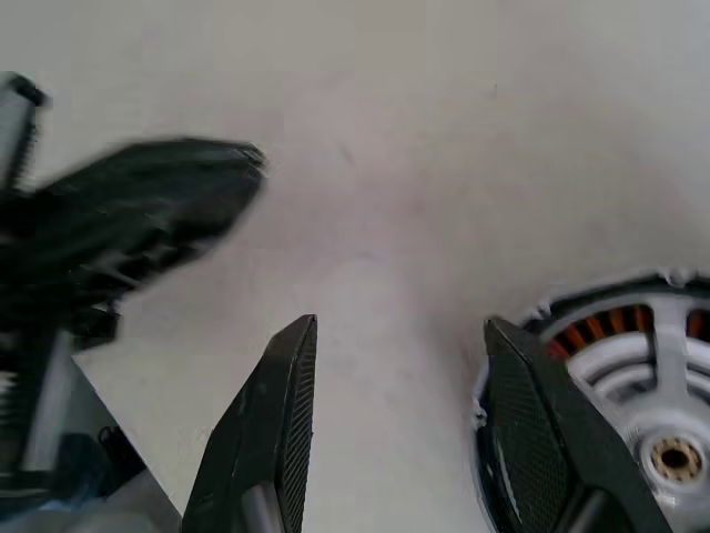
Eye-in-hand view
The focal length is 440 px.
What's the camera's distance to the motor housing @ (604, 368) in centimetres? Somewhere near 13.0 centimetres.
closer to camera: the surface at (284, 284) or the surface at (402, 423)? the surface at (402, 423)
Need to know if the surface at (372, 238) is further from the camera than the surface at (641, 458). yes
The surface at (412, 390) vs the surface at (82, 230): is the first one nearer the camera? no
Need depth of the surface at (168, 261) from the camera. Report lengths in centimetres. It's about 12.6 centimetres away.
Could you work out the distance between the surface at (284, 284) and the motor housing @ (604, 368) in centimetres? approx 11.9 centimetres
